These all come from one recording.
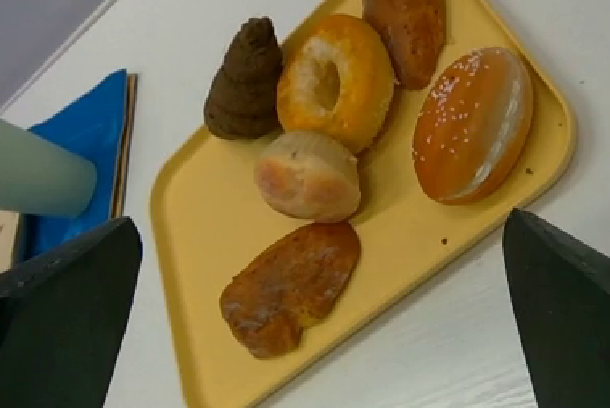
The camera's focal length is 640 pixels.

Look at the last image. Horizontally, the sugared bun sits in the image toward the right.
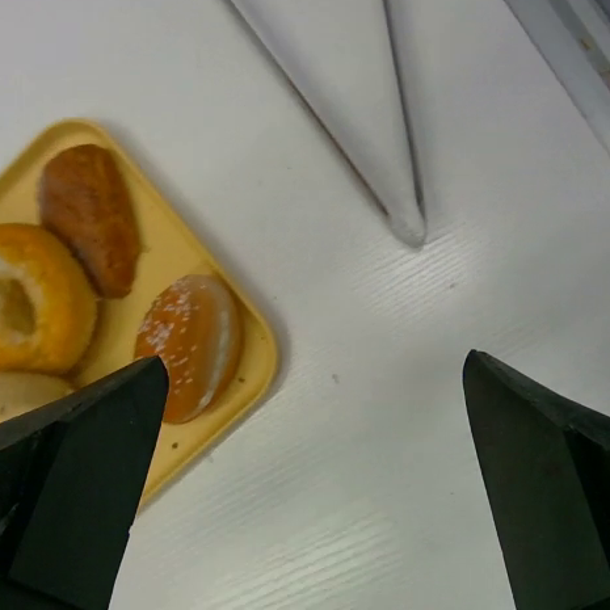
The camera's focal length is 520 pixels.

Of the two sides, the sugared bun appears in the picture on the left.
